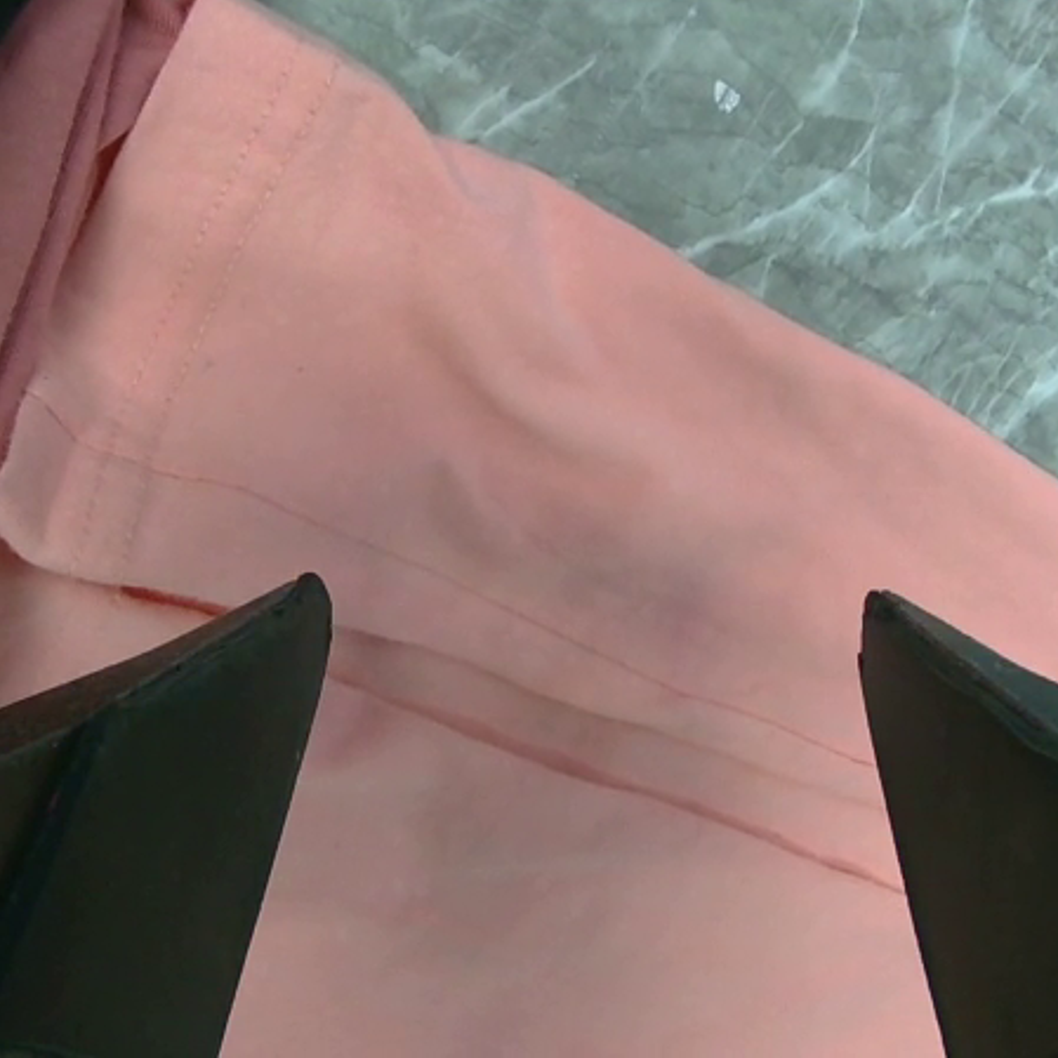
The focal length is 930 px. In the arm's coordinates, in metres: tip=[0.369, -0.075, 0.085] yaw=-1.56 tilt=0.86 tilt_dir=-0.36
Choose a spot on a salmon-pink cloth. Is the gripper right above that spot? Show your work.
Salmon-pink cloth: pixel (597, 503)
Where the gripper would land: (486, 547)
Error right in the picture ≈ 0.026 m
Error up in the picture ≈ 0.010 m
Picture right, in the arm's axes = (cos(yaw), sin(yaw)) = (cos(-1.56), sin(-1.56)) = (0.011, -1.000)
Picture up, in the arm's axes = (-sin(yaw), cos(yaw)) = (1.000, 0.011)
Move = error right × picture right + error up × picture up = 0.026 × (0.011, -1.000) + 0.010 × (1.000, 0.011) = (0.010, -0.026) m
Goal = tip + move = (0.369, -0.075) + (0.010, -0.026) = (0.379, -0.101) m
Distance to move = √(0.010² + (-0.026)²) = 0.028 m
Lined up (within 0.02 m)? 0.028 ≥ 0.02, so no
